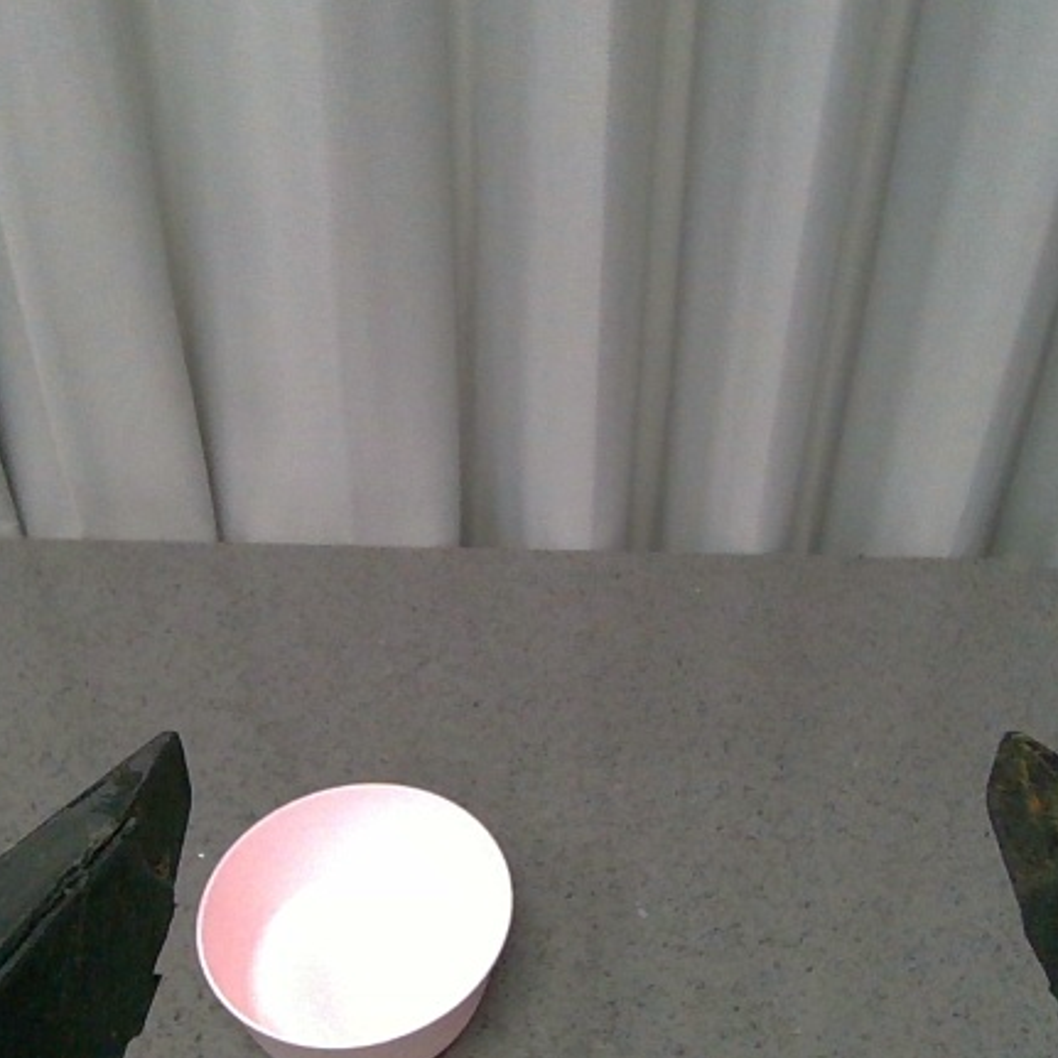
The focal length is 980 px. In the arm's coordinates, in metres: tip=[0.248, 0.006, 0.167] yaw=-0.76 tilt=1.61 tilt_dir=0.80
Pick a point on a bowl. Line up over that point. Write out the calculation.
Bowl: pixel (354, 931)
Spot straight below the gripper: below the image
Gap right in the image ≈ -0.074 m
Gap up in the image ≈ 0.215 m
Image right, in the arm's axes = (cos(yaw), sin(yaw)) = (cos(-0.76), sin(-0.76)) = (0.725, -0.689)
Image up, in the arm's axes = (-sin(yaw), cos(yaw)) = (0.689, 0.725)
Move = gap right × image right + gap up × image up = -0.074 × (0.725, -0.689) + 0.215 × (0.689, 0.725) = (0.094, 0.207) m
New position = tip + move = (0.248, 0.006) + (0.094, 0.207) = (0.342, 0.213) m
Distance to move = √(0.094² + 0.207²) = 0.227 m
Lined up before moving (within 0.02 m)? 0.227 ≥ 0.02, so no
